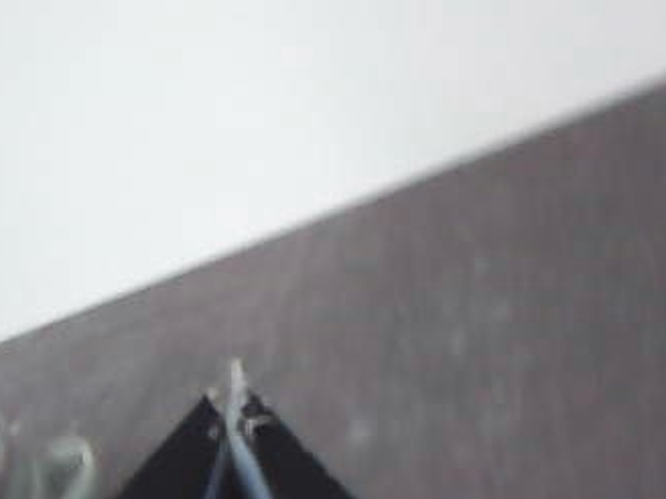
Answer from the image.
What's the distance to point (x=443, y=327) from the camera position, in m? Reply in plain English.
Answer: The z-distance from the camera to point (x=443, y=327) is 0.607 m.
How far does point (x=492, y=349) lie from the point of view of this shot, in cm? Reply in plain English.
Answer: Point (x=492, y=349) is at a depth of 56.2 cm.
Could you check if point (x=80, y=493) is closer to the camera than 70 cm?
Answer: yes
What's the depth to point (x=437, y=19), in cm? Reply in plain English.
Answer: Point (x=437, y=19) sits 77.5 cm from the camera.
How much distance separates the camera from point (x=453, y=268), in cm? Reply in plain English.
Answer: From where the picture was taken, point (x=453, y=268) is about 66.6 cm away.
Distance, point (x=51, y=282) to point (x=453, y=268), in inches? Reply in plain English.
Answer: The straight-line distance between point (x=51, y=282) and point (x=453, y=268) is 18.4 in.
